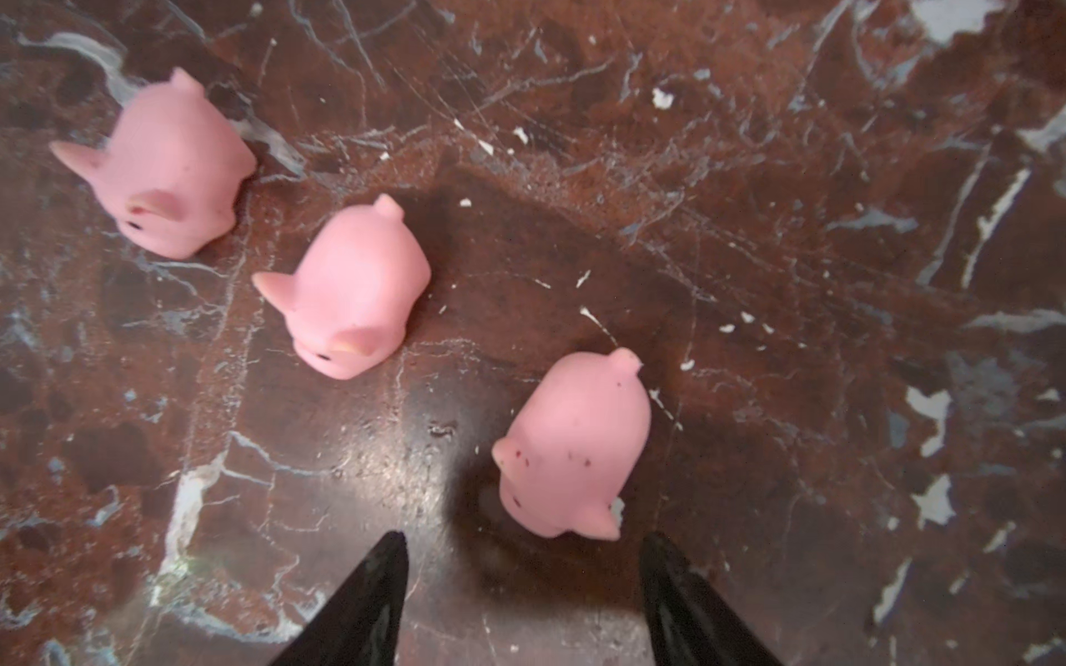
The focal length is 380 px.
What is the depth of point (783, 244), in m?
0.106
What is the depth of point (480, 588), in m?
0.114
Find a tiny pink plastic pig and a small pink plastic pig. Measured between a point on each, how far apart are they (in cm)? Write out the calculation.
Tiny pink plastic pig: pixel (346, 299), depth: about 9.6 cm
Small pink plastic pig: pixel (175, 162), depth: about 10.5 cm
Difference across the image: about 6.4 cm
Depth difference = 10.5 - 9.6 = 0.9 cm
Distance = sqrt(difference across the image^2 + depth difference^2) = sqrt(6.4^2 + 0.9^2) = 6.5 cm
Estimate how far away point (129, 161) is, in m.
0.104
